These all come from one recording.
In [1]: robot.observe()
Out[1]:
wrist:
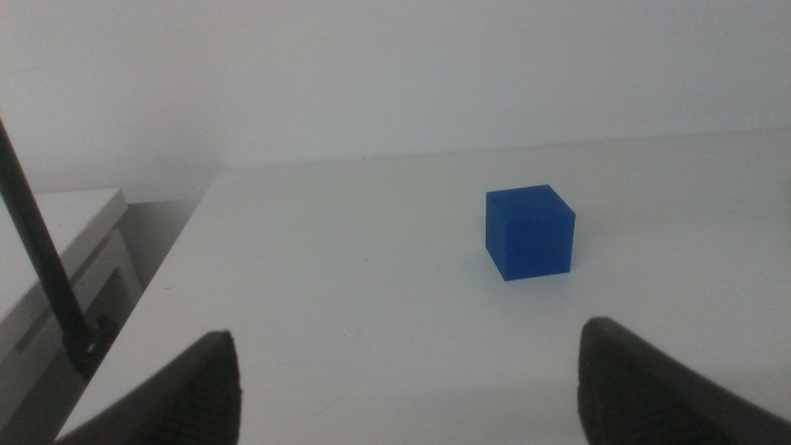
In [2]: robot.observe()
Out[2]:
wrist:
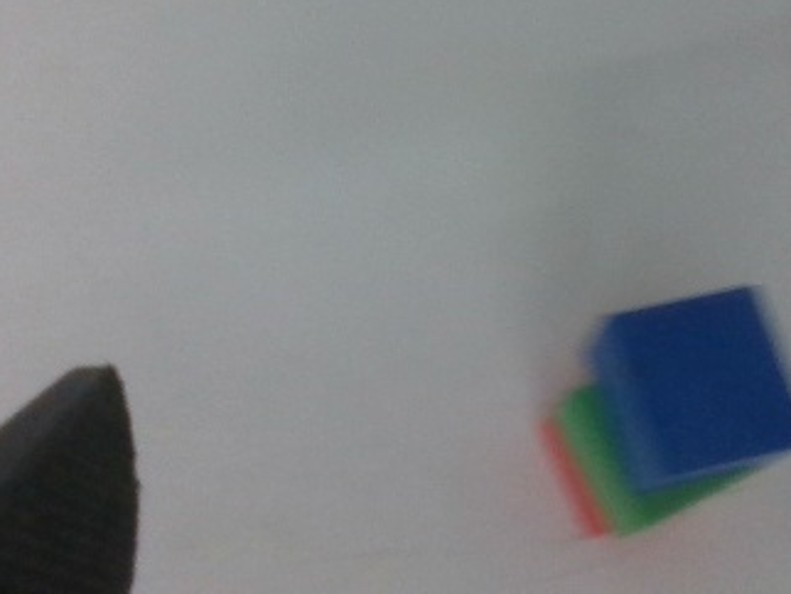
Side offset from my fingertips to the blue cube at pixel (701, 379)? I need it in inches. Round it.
Around 3 inches to the right.
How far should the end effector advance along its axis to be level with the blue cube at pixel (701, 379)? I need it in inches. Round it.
7 inches forward.
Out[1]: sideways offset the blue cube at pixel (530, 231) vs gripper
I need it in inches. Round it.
4 inches to the right, approximately.
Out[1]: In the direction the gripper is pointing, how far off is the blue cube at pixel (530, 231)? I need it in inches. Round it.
About 11 inches.
